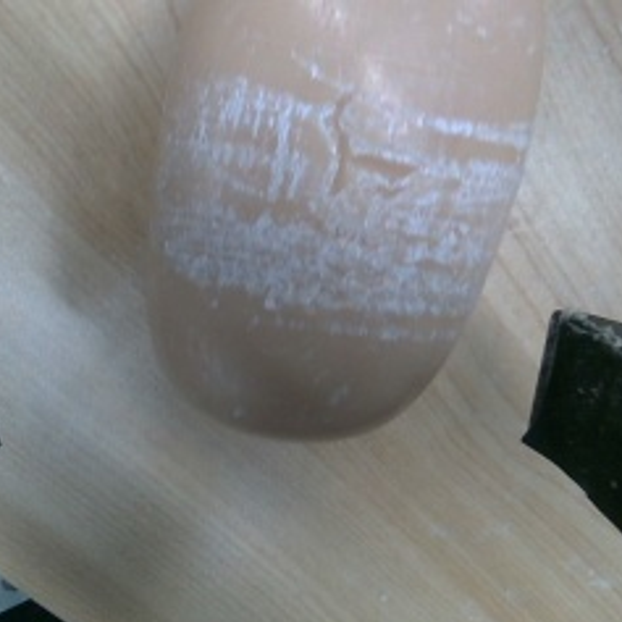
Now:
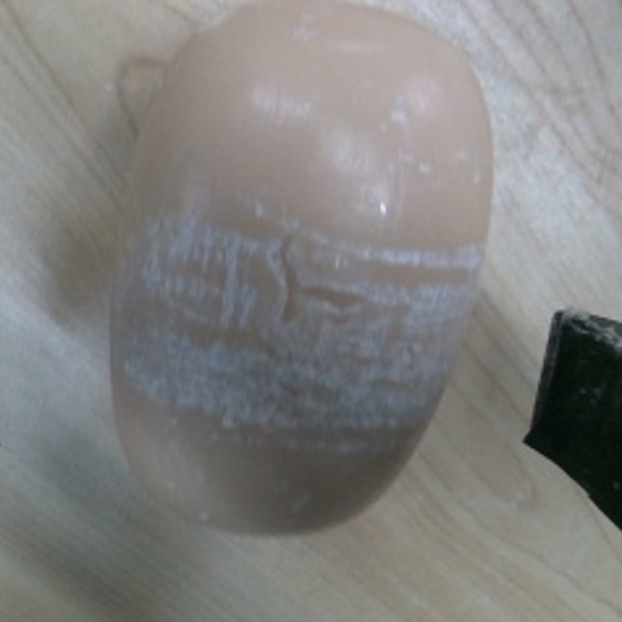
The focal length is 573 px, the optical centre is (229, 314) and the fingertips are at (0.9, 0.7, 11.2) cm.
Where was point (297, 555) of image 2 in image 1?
[303, 507]
